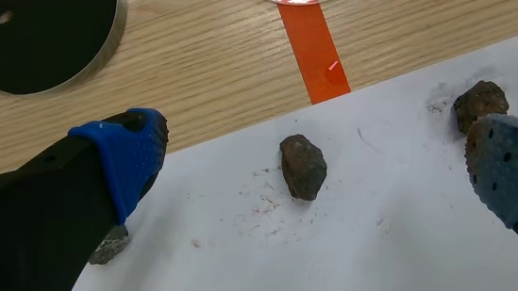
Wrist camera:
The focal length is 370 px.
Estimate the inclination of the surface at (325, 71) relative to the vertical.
90 deg
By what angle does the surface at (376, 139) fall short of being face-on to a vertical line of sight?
0 deg
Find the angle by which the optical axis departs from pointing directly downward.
1 deg
